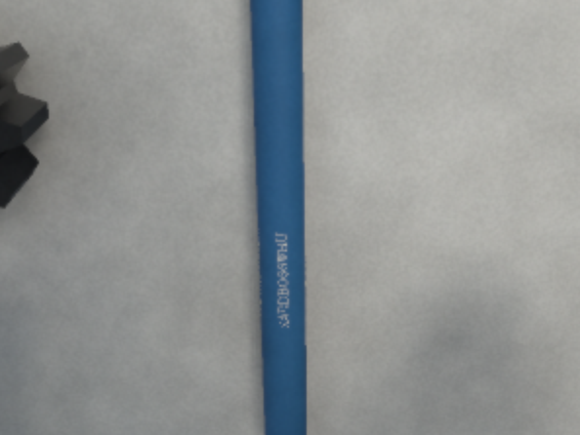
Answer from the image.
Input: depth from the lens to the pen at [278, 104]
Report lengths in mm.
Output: 138
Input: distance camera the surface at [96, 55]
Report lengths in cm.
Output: 14.2
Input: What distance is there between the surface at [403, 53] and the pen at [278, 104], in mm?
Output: 28
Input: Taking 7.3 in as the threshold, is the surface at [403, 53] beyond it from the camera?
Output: No.
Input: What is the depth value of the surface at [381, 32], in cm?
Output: 14.5
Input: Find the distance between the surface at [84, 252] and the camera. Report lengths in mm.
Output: 156
